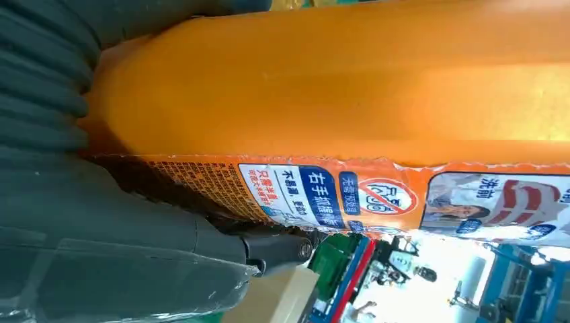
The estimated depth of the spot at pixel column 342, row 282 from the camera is 237.0 centimeters.
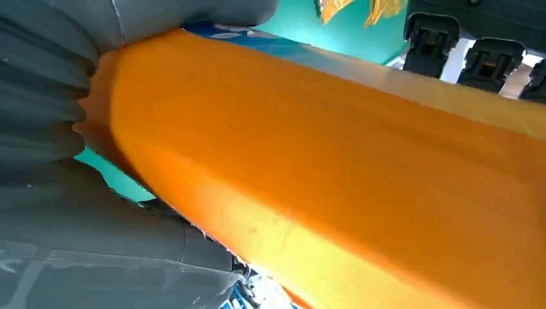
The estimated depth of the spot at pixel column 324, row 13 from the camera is 36.2 centimeters.
